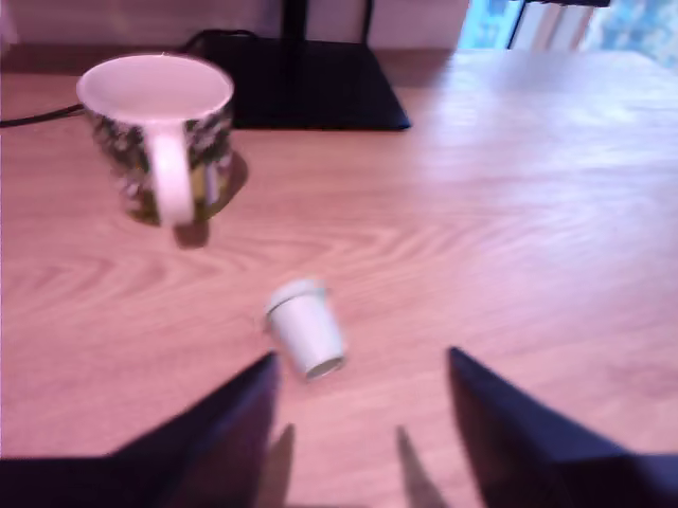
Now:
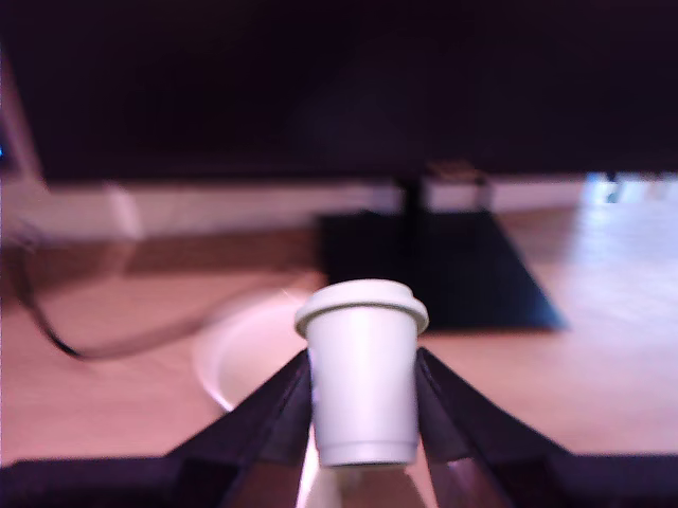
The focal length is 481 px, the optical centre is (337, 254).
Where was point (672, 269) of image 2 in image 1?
[510, 97]
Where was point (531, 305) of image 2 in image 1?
[386, 110]
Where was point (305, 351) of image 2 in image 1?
on the gripper
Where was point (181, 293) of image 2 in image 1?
[59, 87]
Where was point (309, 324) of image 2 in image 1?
moved
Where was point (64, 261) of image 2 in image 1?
out of view
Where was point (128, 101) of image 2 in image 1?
out of view
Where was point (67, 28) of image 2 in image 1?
out of view
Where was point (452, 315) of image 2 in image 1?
[318, 114]
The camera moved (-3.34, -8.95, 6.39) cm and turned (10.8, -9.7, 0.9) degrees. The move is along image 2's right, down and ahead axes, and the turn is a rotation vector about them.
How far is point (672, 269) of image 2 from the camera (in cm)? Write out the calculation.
In image 1: (510, 97)
Lens distortion: small
Corrected for the turn = (510, 97) rotated by (-10.8, 9.7, -0.9) degrees = (597, 181)
Parallax in y = 181 − 269 = -88 px
Pixels from centre = 181 − 254 = -73 px
Depth = (focal length × move down − pixels from centre × move ahead) / parallax = (481 × (-8.95) − (-73) × 6.39) / (-88) = (-4304.95 − (-466.47)) / (-88) = -3838.48 / (-88) = 43.6 cm
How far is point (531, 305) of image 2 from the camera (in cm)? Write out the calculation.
In image 1: (386, 110)
Lens distortion: small
Corrected for the turn = (386, 110) rotated by (-10.8, 9.7, -0.9) degrees = (466, 200)
Parallax in y = 200 − 305 = -105 px
Pixels from centre = 200 − 254 = -54 px
Depth = (focal length × move down − pixels from centre × move ahead) / parallax = (481 × (-8.95) − (-54) × 6.39) / (-105) = (-4304.95 − (-345.06)) / (-105) = -3959.89 / (-105) = 37.7 cm
